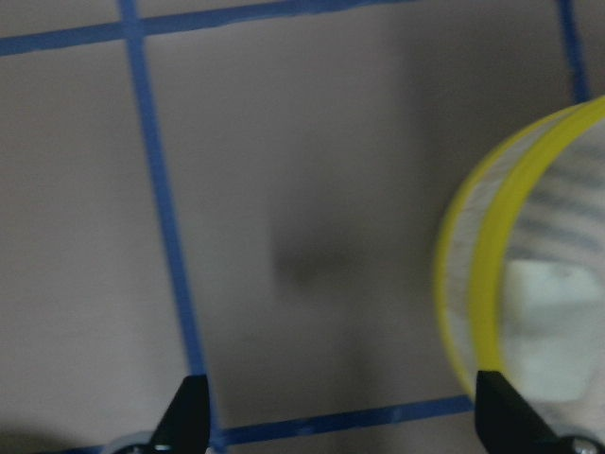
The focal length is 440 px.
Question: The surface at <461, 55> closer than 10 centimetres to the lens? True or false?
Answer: false

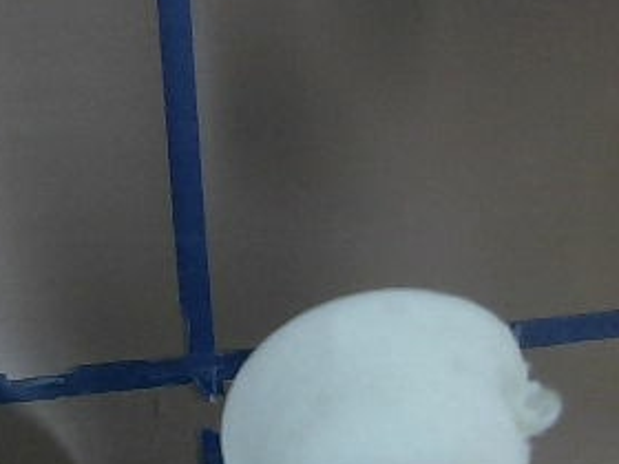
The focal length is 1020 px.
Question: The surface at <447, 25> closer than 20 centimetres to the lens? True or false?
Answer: false

